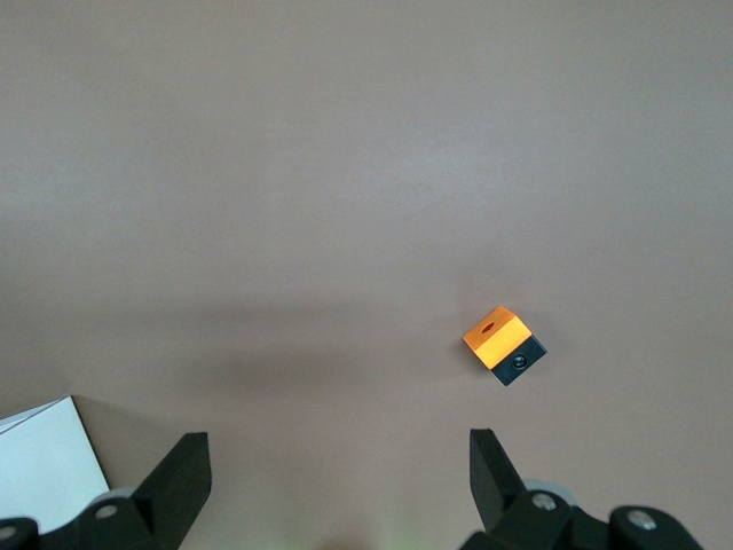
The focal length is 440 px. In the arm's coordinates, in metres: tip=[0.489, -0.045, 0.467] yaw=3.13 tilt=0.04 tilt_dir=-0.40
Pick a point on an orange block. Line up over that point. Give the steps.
Orange block: pixel (503, 343)
Spot straight below the gripper: (369, 284)
Offset right in the image ≈ 0.171 m
Offset up in the image ≈ -0.068 m
Image right, in the arm's axes = (cos(yaw), sin(yaw)) = (cos(3.13), sin(3.13)) = (-1.000, 0.012)
Image up, in the arm's axes = (-sin(yaw), cos(yaw)) = (-0.012, -1.000)
Move = offset right × image right + offset up × image up = 0.171 × (-1.000, 0.012) + (-0.068) × (-0.012, -1.000) = (-0.170, 0.070) m
New position = tip + move = (0.489, -0.045) + (-0.170, 0.070) = (0.319, 0.025) m
Length of the move = √((-0.170)² + 0.070²) = 0.184 m
Already lined up (within 0.02 m)? 0.184 ≥ 0.02, so no
